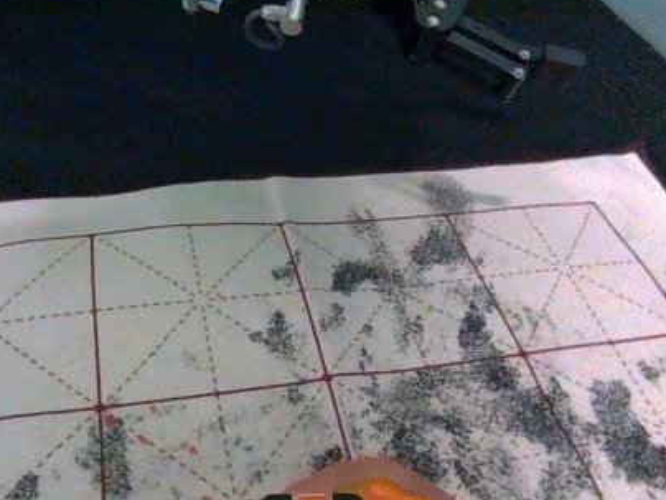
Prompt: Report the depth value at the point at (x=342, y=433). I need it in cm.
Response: 26.8

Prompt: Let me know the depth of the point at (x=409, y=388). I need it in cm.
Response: 29.0

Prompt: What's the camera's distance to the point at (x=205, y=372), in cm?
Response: 27.9

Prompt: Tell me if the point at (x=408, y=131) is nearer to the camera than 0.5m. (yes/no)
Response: Yes.

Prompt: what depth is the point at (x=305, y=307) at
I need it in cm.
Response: 31.2

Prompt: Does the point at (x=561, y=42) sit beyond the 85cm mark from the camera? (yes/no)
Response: No.

